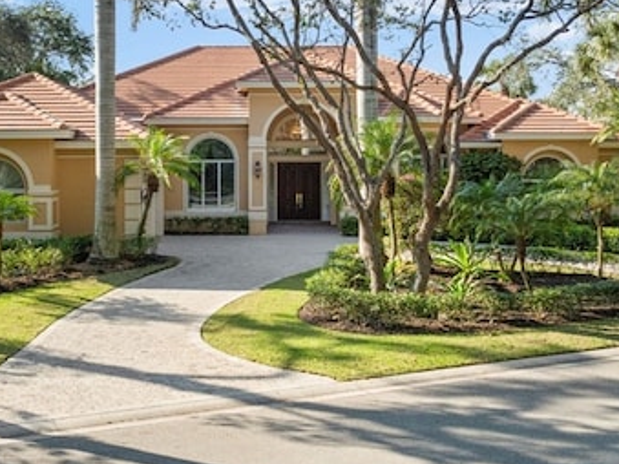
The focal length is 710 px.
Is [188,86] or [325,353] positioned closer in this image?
[325,353]

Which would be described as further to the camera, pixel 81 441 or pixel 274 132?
pixel 274 132

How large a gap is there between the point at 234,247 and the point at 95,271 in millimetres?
5755

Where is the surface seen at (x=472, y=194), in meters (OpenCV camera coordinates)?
(3.28, -0.80, 14.95)

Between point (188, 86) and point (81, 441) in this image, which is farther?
point (188, 86)

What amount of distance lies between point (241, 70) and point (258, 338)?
20822mm

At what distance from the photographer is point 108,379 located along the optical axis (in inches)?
365

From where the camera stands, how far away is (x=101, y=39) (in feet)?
56.0

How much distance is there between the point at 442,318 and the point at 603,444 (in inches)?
189

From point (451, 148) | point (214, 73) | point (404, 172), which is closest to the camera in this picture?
point (451, 148)

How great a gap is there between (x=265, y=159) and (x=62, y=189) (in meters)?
7.23

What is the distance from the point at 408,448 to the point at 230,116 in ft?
64.2

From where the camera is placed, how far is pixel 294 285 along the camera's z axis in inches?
616

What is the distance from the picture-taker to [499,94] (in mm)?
32078

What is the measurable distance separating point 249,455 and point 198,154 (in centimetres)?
1982

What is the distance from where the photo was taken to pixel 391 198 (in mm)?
16272

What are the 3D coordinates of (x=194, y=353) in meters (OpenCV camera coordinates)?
(-1.69, 1.75, 10.51)

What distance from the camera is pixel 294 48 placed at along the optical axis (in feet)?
41.1

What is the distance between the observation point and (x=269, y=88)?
2433 cm

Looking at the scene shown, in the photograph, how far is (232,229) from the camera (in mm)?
25284

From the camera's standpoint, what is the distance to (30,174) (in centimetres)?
1896

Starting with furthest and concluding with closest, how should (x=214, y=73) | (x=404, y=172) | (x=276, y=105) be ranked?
(x=214, y=73) → (x=276, y=105) → (x=404, y=172)

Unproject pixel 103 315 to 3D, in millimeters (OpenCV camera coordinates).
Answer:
(-3762, 1502, 12877)
